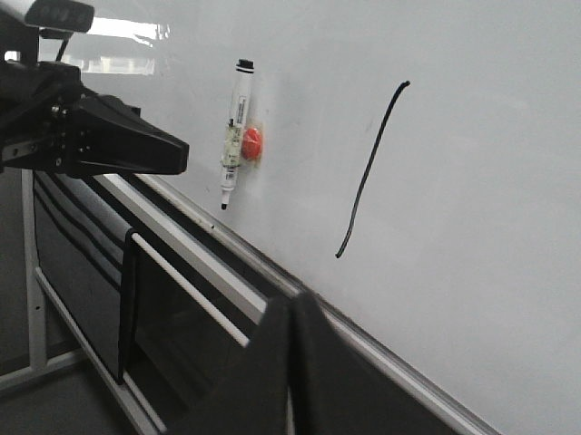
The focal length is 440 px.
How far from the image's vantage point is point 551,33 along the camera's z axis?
8.89 inches

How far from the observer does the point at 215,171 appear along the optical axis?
1.490 feet

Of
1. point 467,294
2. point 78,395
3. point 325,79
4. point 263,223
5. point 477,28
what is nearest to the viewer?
point 477,28

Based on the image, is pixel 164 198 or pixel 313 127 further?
pixel 164 198

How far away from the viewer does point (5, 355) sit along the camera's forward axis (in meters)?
1.131

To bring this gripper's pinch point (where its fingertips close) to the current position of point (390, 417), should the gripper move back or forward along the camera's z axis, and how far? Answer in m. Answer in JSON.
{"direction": "back", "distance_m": 0.054}

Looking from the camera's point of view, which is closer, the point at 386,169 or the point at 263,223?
the point at 386,169

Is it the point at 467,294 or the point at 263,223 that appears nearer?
the point at 467,294

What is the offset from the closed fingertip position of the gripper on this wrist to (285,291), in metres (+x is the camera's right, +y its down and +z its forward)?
(-0.008, 0.043, 0.282)

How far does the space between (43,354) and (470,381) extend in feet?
4.025

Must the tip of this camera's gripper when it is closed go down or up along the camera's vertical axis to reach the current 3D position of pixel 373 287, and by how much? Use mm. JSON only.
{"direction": "down", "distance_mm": 27}

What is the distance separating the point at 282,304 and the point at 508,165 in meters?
0.194

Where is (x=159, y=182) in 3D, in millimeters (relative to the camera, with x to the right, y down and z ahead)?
(-164, -31, 543)

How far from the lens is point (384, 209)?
1.023ft

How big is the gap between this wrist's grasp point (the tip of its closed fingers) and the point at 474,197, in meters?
0.186

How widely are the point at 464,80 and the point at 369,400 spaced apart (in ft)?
0.770

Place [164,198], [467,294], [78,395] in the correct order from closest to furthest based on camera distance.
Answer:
[467,294] → [164,198] → [78,395]

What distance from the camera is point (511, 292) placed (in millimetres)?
259

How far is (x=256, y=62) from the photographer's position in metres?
0.385

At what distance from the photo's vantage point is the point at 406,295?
1.019ft

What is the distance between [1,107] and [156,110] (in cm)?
26.6

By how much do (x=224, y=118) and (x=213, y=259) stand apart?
15.6 centimetres

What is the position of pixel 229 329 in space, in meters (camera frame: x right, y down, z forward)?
(-0.070, 0.132, 0.483)

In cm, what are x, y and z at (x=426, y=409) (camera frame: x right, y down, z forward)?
(9.2, 14.0, 31.1)

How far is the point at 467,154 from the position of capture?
264 mm

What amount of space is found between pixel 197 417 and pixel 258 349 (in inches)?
0.85

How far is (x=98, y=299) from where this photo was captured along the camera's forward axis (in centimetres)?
74.7
